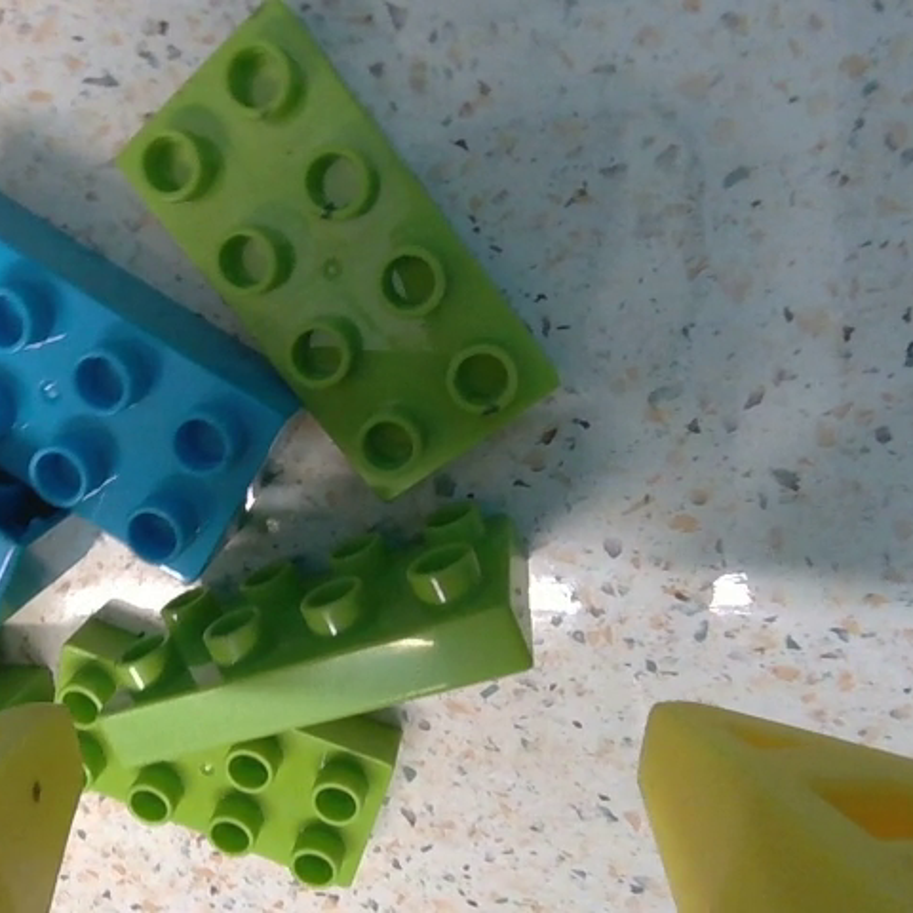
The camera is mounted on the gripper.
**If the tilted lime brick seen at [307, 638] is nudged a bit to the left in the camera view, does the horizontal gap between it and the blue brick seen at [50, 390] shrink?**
yes

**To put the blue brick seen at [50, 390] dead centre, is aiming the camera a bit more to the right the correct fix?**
no

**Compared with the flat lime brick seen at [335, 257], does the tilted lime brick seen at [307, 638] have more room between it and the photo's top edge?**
yes

